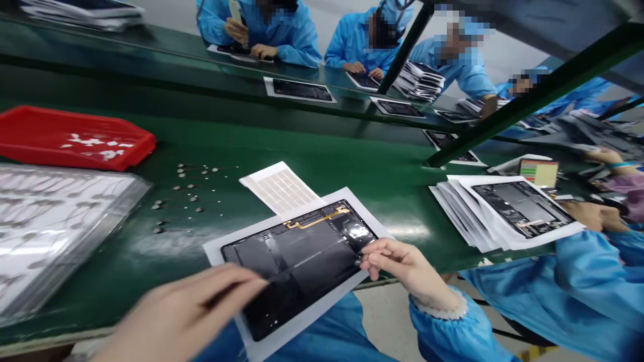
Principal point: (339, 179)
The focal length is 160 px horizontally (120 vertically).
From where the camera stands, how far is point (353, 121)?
1.034 m

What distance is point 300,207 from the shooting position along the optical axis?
1.029 ft

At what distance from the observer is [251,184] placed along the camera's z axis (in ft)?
0.963

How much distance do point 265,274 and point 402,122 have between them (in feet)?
2.694

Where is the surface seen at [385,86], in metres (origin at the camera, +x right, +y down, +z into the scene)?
(0.243, -0.659, 0.833)

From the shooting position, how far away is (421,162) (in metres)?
0.529

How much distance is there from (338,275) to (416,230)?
206mm

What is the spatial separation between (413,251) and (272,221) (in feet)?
0.779

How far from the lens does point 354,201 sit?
0.346 m

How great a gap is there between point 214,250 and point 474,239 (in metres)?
0.501

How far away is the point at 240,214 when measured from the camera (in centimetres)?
28.1

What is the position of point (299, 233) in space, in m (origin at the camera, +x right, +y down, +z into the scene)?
(-0.075, 0.131, 0.286)

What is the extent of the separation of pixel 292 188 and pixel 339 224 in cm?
13.7

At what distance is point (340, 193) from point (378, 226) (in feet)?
0.404

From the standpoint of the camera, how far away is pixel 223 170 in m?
0.327

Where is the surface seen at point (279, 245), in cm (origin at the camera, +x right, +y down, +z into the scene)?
(-10.3, 14.8, 26.4)

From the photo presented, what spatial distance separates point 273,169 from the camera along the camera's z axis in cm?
32.0

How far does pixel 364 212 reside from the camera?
0.341 metres
